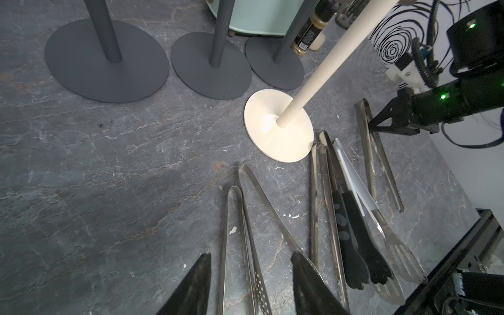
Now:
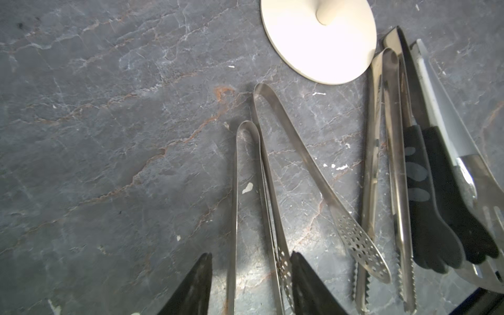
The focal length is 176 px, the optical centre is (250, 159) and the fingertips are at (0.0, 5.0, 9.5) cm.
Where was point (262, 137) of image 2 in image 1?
[243, 195]
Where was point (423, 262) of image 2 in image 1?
[351, 284]
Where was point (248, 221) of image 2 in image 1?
[232, 254]
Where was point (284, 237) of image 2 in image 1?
[259, 264]
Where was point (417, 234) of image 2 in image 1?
[346, 264]
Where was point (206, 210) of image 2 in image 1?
[205, 245]
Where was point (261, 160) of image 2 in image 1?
[242, 210]
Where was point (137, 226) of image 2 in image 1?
[158, 256]
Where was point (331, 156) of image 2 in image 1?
[288, 209]
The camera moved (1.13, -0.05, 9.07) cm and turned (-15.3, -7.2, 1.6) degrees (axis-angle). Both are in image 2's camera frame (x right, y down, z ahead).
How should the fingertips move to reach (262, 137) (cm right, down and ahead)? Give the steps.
In image 1: (243, 195)
Lens distortion: small, but non-square pixels can throw off triangulation
Estimated depth ≈ 15.2 cm
Right of the camera = (x − centre x) × depth / focal length = (262 − 250) × 15.2 / 176 = 1.0 cm
Down from the camera = (y − centre y) × depth / focal length = (137 − 159) × 15.2 / 176 = -1.9 cm
Offset = (right, down, depth) − fingertips = (1.0, -1.9, 15.2) − (0.0, 5.0, 9.5) = (1.0, -6.9, 5.7) cm
Between the fingers? no
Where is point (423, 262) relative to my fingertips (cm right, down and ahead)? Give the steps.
In image 1: (351, 284)
Lens distortion: small
With the camera's turn undone = (351, 284) rotated by (15.3, 7.2, -1.6) degrees = (369, 227)
Shift in x = 369 − 423 = -54 px
Pixels from centre = 369 − 250 = 119 px
Depth = (focal length × move right − pixels from centre × move ahead) / shift = (176 × 1.13 − 119 × 9.07) / (-54) = (198.88 − 1079.33) / (-54) = -880.45 / (-54) = 16.3 cm
Right of the camera ≈ 16.1 cm
Down from the camera ≈ 8.9 cm
Offset = (right, down, depth) − fingertips = (16.1, 8.9, 16.3) − (0.0, 5.0, 9.5) = (16.1, 3.9, 6.8) cm
Between the fingers? no
